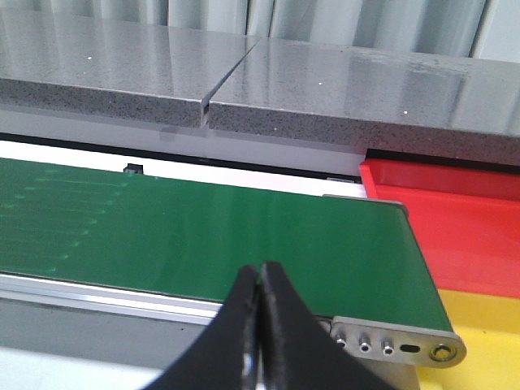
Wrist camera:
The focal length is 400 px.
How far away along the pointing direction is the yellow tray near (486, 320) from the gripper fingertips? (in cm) Roughly 16.9cm.
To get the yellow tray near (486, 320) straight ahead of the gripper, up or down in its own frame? It's down in the gripper's frame.
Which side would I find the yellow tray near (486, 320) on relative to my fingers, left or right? Right, as far as I can tell.
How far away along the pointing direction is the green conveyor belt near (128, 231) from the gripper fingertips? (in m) 0.180m.
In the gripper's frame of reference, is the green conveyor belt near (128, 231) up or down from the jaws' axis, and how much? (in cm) Move 7.0cm down.
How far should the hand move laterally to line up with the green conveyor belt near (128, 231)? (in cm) 10.1cm left, roughly.
